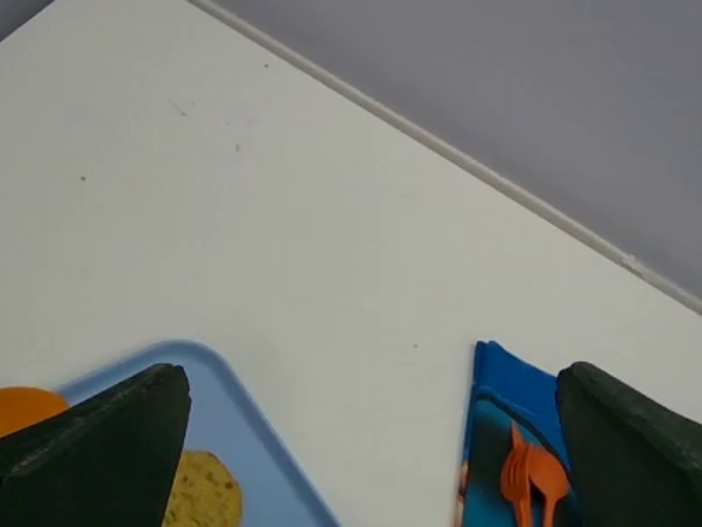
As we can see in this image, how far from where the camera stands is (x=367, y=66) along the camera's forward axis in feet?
2.195

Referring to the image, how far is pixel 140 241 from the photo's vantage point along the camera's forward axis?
46.8cm

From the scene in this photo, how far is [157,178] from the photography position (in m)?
0.507

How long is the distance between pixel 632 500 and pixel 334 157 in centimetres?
52.4

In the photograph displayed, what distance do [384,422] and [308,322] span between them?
0.294 ft

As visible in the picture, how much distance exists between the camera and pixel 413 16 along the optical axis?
62.0 centimetres

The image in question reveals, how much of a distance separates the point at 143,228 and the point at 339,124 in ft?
0.757

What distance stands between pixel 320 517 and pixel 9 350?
0.203m

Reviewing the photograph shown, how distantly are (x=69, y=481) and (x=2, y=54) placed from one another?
50.2cm

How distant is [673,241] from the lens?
0.701 m

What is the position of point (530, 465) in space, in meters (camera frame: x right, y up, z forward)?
(0.134, -0.150, 0.485)

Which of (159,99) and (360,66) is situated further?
(360,66)

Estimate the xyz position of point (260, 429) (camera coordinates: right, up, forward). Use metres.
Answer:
(-0.056, -0.104, 0.419)

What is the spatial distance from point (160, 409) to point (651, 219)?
26.14 inches

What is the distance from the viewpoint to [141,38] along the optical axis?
23.08 inches

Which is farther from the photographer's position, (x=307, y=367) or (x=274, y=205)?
(x=274, y=205)

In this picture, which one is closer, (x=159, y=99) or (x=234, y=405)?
(x=234, y=405)

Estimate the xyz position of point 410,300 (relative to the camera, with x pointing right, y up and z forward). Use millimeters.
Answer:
(48, -30, 542)

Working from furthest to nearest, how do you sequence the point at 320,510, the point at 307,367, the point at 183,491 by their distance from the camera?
the point at 307,367
the point at 320,510
the point at 183,491

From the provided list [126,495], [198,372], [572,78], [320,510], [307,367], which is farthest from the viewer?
[572,78]

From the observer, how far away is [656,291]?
2.316 feet

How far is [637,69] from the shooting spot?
592mm

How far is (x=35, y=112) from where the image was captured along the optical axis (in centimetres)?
49.4
